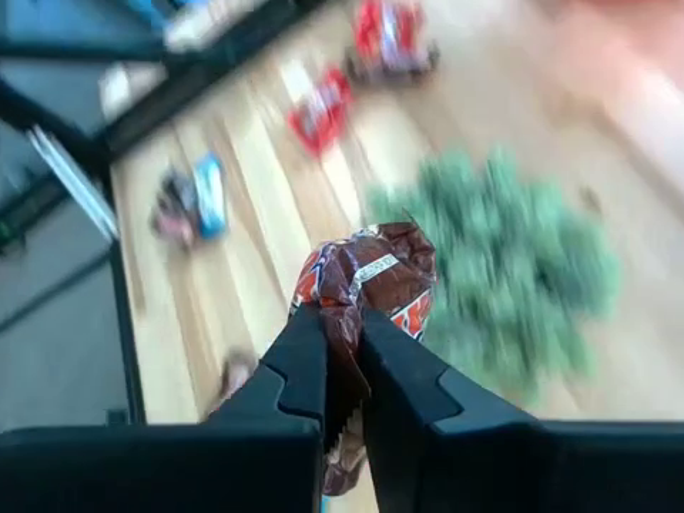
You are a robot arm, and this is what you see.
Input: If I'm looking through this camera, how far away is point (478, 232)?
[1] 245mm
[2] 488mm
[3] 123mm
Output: [1] 245mm
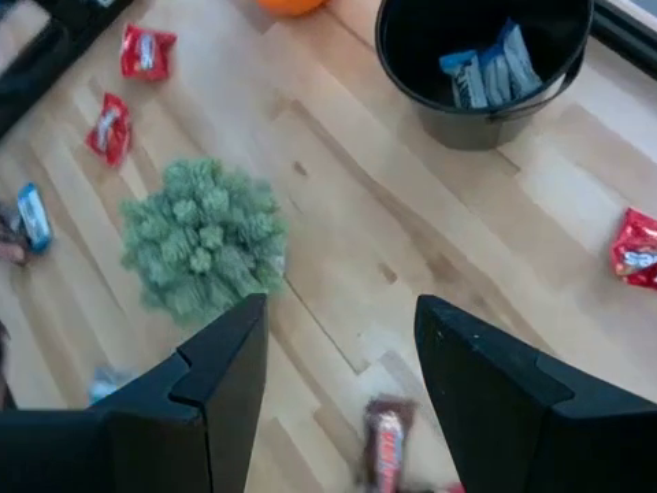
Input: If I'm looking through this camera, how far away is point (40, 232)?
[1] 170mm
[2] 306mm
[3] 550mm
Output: [3] 550mm
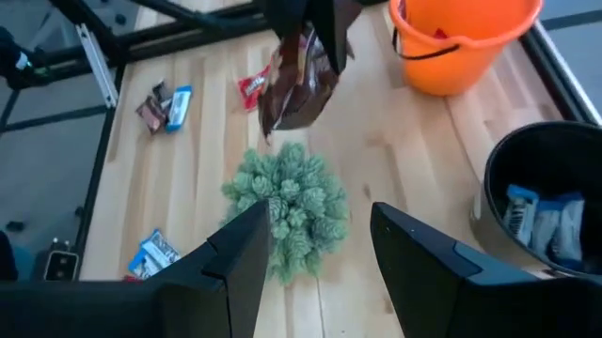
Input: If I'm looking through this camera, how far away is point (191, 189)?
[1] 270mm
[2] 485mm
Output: [2] 485mm
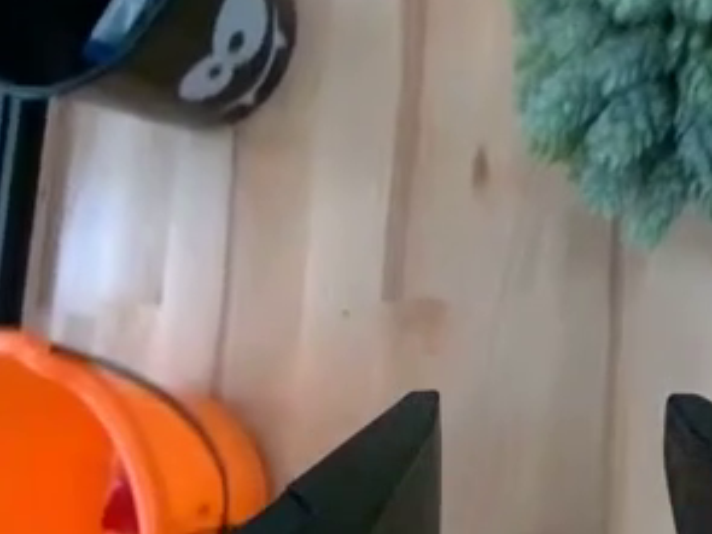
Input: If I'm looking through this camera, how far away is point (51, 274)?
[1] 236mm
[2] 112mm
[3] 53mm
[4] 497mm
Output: [4] 497mm
